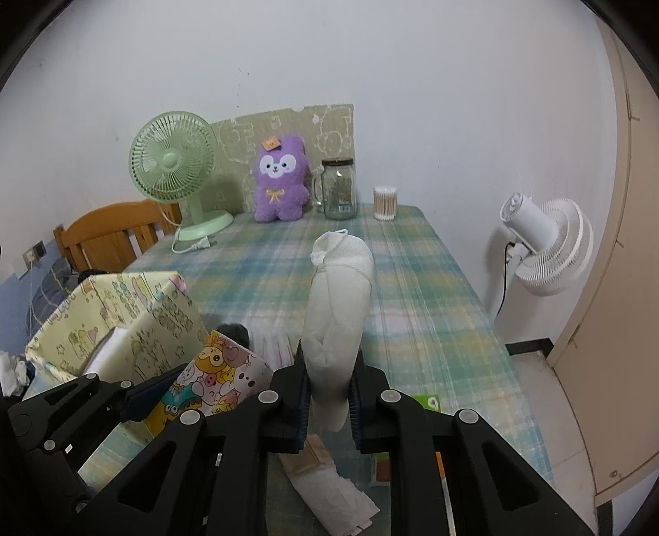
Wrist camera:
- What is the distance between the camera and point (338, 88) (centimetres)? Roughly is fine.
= 50
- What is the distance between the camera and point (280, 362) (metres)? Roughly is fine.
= 0.25
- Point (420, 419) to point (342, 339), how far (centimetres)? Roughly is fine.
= 4
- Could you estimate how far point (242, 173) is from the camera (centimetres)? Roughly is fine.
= 65
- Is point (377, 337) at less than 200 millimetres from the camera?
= no
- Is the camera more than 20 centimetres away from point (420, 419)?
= no
